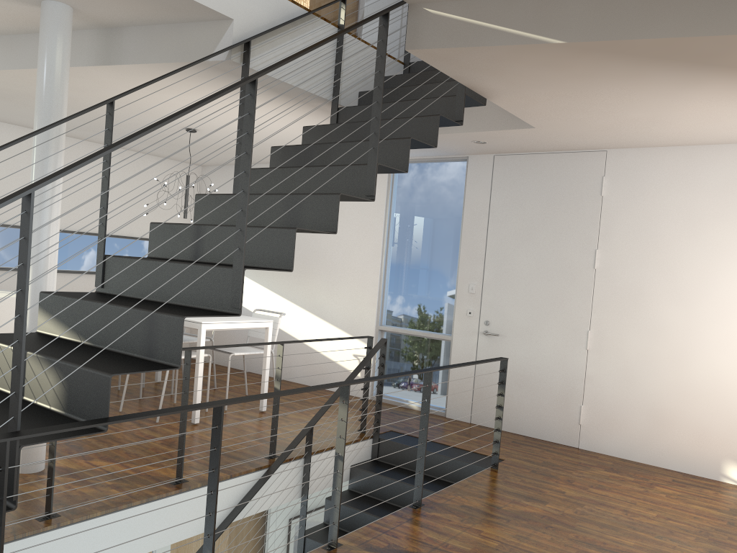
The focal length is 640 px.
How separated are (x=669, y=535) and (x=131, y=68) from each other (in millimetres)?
3758

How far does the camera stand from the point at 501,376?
401cm

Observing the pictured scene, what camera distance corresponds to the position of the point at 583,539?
9.93 ft

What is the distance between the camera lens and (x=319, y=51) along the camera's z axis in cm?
375

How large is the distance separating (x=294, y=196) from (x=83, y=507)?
5.64 feet

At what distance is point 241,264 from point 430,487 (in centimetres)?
245

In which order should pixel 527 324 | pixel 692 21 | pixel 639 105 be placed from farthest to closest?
pixel 527 324
pixel 639 105
pixel 692 21

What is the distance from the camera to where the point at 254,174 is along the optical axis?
10.7ft

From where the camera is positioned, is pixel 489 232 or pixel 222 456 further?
pixel 489 232

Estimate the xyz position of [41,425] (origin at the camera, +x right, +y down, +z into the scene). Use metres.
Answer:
(-0.95, 0.38, 1.86)

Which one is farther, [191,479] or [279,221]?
[191,479]

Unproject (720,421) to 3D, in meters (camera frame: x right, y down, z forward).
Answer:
(2.30, 0.84, 4.17)

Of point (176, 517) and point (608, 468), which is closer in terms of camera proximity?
point (176, 517)

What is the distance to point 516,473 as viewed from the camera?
3977 mm

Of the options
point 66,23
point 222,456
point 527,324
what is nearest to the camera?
point 66,23

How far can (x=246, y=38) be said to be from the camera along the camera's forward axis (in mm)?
3326

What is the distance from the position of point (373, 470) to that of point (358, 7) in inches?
121

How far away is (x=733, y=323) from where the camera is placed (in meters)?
4.14

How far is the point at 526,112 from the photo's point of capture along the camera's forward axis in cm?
381

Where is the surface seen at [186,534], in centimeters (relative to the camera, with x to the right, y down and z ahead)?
(-94, 125, 330)

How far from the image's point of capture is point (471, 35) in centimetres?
279

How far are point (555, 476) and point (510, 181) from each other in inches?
90.3

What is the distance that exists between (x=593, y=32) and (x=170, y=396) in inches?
165
